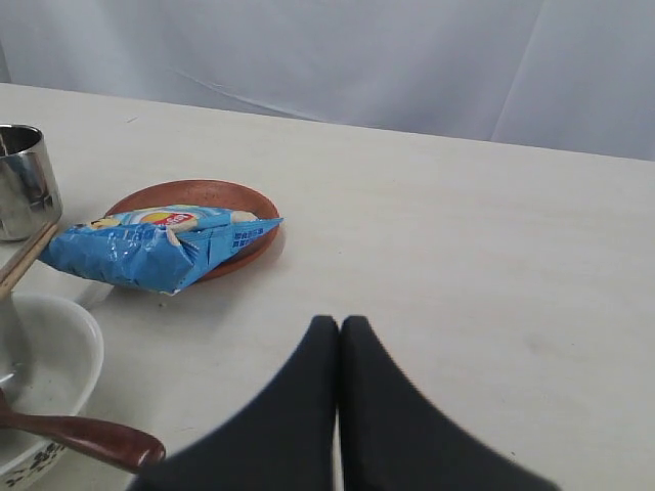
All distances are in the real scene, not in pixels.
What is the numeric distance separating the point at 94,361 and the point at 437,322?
232mm

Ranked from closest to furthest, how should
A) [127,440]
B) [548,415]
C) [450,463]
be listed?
[450,463] → [127,440] → [548,415]

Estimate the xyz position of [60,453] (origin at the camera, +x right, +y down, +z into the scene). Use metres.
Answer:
(-0.129, 0.111, 0.248)

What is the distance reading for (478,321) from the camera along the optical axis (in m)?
0.379

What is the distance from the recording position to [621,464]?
0.290 meters

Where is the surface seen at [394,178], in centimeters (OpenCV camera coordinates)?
(7.6, -5.2, 55.9)

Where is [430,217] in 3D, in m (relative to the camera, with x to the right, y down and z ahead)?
(0.102, -0.008, 0.497)

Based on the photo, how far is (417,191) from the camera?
1.766ft

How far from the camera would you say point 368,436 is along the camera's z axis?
0.068 m

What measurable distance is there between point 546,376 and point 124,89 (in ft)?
2.477

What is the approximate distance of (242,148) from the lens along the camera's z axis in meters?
0.598

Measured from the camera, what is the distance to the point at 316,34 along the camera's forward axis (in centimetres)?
73.2

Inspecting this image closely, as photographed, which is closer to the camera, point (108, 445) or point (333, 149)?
point (108, 445)

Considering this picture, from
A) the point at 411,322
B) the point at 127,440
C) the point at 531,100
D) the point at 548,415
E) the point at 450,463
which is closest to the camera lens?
the point at 450,463

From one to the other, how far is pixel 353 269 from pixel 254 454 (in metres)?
0.361

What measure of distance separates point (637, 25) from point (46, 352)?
0.731 m

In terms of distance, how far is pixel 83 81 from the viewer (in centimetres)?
81.6

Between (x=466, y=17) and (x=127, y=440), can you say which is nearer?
(x=127, y=440)

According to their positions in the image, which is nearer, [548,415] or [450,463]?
[450,463]

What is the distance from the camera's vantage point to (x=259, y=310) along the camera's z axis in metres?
0.373

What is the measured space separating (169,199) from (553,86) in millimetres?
545

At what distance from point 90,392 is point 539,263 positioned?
0.363 m

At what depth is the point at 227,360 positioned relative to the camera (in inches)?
13.11
